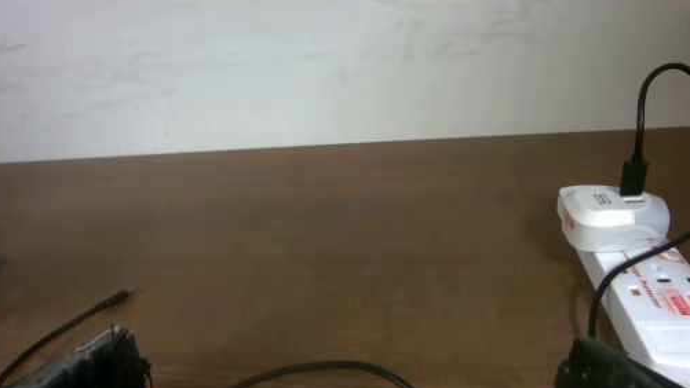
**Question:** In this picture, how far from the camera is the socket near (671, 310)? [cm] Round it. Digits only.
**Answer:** 28

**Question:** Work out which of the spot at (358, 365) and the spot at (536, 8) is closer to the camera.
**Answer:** spot at (358, 365)

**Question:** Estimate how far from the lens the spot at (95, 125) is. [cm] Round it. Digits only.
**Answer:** 67

